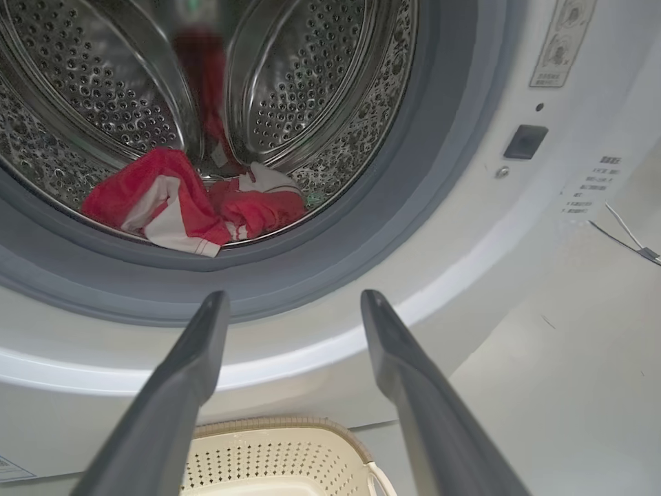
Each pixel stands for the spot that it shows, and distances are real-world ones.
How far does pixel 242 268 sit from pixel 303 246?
0.052 meters

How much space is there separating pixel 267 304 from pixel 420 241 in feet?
0.382

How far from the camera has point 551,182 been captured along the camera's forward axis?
0.730ft

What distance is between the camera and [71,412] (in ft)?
0.778

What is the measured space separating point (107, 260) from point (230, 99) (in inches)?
11.78

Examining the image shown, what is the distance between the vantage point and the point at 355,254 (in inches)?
9.17

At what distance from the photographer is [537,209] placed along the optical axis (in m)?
0.233

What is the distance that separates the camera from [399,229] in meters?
0.225

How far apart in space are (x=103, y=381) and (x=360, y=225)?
22.8 centimetres

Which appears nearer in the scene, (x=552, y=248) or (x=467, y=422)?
(x=467, y=422)

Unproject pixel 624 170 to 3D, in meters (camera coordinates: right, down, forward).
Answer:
(0.184, -0.049, 0.227)

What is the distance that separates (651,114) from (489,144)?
8.9 cm

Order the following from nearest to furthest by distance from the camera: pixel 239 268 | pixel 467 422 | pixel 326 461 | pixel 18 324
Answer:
pixel 467 422, pixel 18 324, pixel 239 268, pixel 326 461

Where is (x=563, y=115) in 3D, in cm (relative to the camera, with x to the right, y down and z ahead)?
(12.9, -7.4, 19.8)

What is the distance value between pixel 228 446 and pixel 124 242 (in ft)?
0.785

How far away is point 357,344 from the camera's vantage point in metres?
0.297

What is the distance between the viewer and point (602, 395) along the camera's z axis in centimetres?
63.4

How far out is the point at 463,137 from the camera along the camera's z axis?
0.611 ft

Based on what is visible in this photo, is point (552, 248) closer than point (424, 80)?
No

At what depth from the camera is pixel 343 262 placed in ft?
0.775

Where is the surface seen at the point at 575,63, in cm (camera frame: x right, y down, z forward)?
(12.3, -9.3, 17.7)

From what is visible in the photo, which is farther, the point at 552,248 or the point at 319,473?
the point at 319,473

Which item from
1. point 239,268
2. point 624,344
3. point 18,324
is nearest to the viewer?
point 18,324
